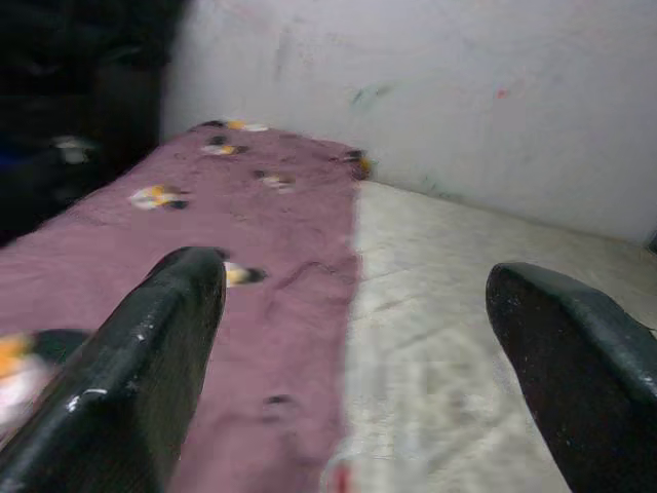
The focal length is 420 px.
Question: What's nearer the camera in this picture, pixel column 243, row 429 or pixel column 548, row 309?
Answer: pixel column 548, row 309

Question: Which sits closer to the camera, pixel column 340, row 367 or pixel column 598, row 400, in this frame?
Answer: pixel column 598, row 400

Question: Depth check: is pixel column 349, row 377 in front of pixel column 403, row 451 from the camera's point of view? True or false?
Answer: false

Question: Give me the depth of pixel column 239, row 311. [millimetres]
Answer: 694

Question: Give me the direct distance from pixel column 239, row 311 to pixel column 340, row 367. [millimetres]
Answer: 189

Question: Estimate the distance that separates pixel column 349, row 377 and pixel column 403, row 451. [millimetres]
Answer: 134

